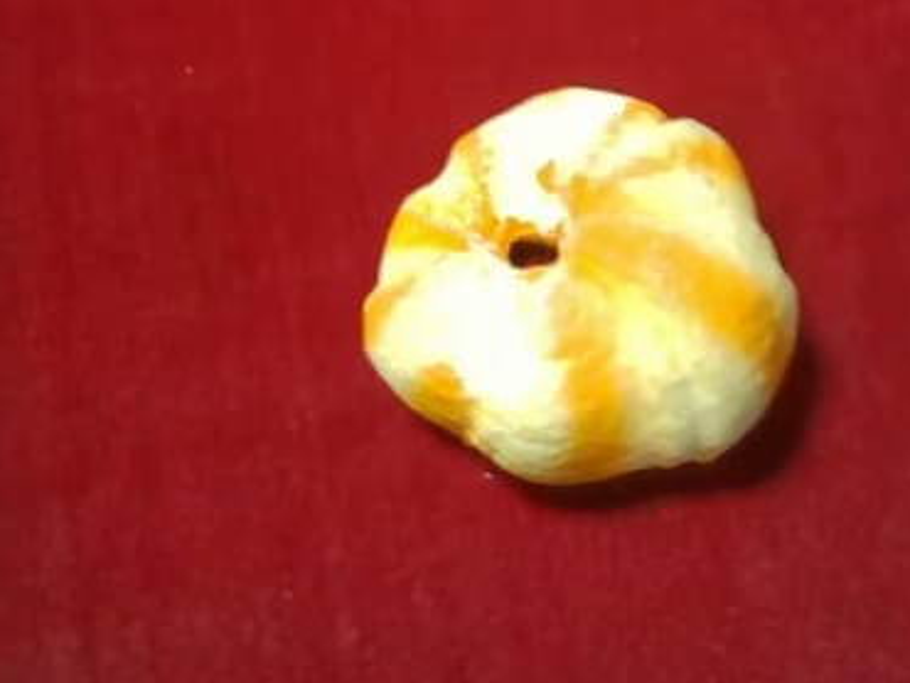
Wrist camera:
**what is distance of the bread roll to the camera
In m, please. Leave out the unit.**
0.345

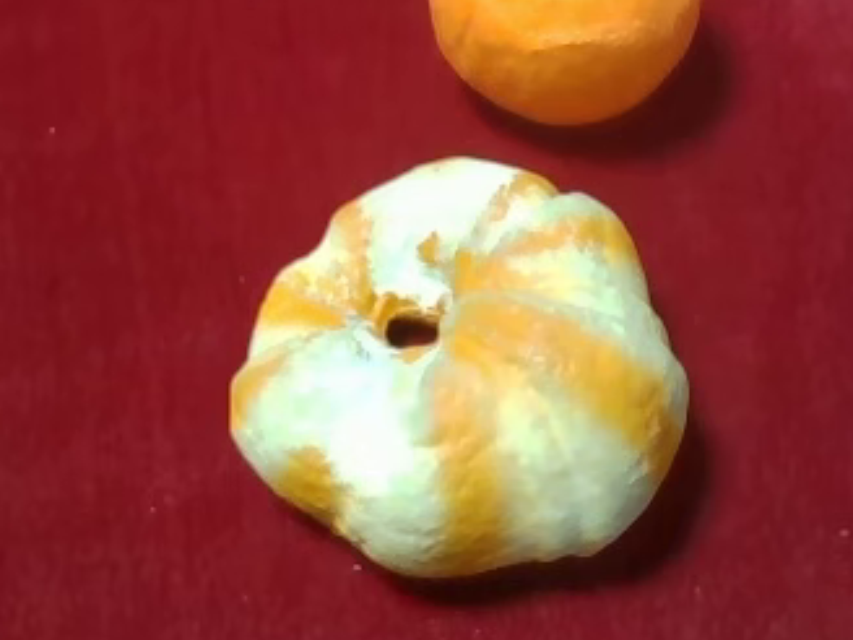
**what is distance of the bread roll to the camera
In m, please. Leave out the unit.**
0.348

